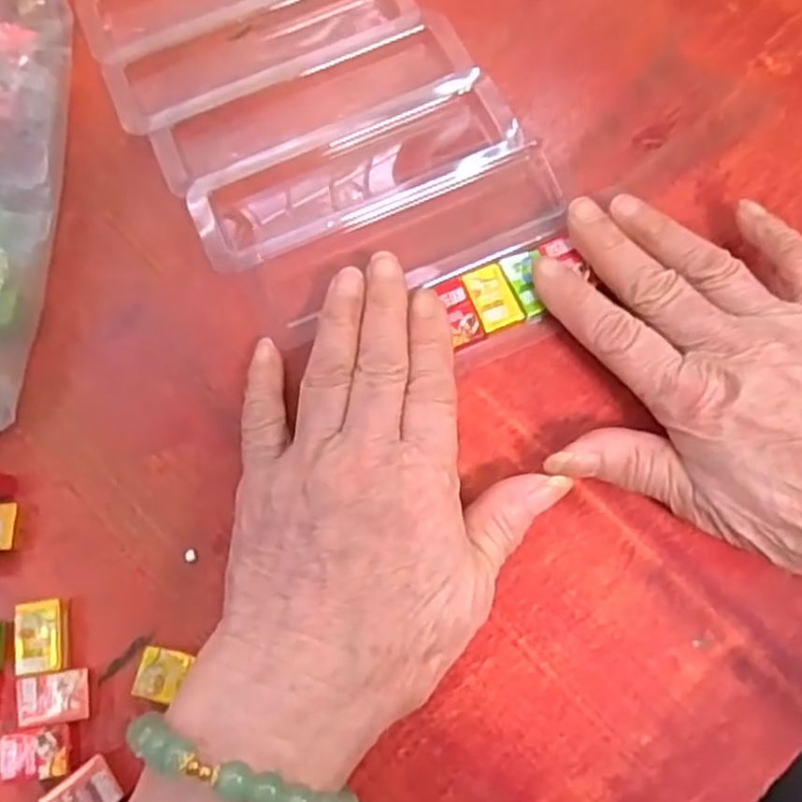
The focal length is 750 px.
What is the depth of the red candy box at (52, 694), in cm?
26.2
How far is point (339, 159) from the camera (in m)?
0.312
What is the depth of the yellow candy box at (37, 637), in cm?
26.9
